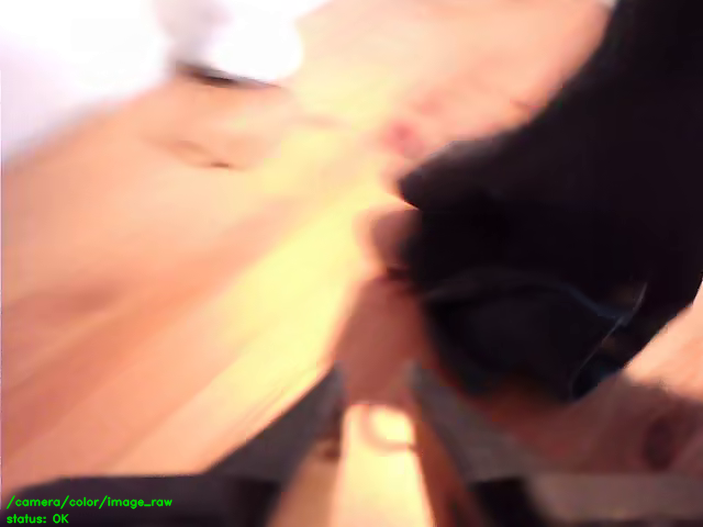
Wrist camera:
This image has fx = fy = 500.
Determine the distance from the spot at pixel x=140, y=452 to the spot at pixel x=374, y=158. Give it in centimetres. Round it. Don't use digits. Thirty centimetres.
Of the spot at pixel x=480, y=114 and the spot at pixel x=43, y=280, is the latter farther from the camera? Nope.
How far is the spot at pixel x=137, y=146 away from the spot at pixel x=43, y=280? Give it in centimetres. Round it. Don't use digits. Fifteen centimetres.
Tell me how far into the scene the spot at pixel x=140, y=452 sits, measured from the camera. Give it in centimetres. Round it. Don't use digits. Thirty-one centimetres.
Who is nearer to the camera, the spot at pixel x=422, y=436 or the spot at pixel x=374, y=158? The spot at pixel x=422, y=436.
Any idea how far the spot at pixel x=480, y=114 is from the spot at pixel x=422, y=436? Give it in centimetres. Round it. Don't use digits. Forty-two centimetres.
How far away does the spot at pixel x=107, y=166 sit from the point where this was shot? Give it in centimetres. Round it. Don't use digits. Forty-four centimetres.
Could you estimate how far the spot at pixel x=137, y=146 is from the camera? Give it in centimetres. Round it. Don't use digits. Forty-six centimetres.
